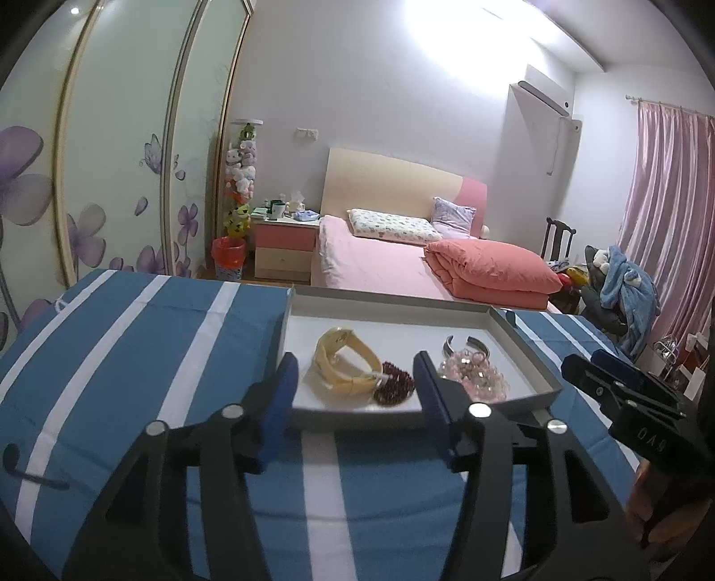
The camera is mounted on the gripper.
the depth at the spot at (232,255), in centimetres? 175.5 centimetres
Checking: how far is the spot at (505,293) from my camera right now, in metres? 1.244 metres
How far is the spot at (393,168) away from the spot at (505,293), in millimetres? 1366 millimetres
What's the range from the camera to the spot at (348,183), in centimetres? 204.8 centimetres
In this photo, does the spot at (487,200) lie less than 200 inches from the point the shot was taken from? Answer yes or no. Yes
